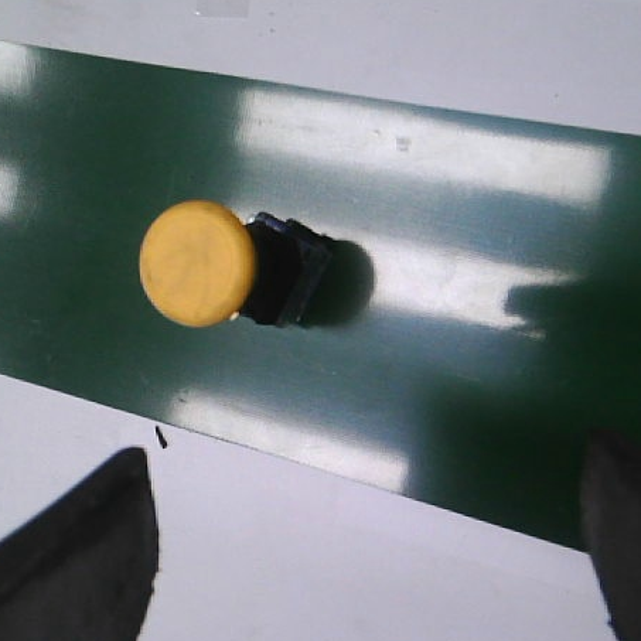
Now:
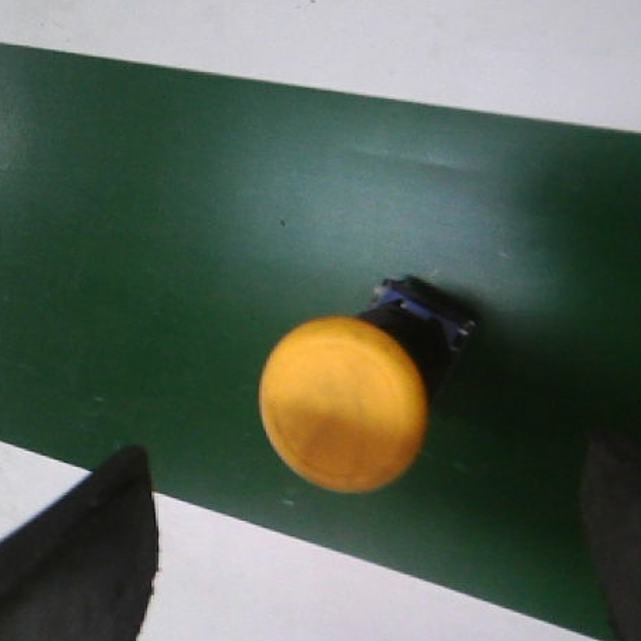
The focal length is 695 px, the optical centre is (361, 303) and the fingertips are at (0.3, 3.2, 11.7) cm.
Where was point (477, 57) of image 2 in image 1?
[397, 75]
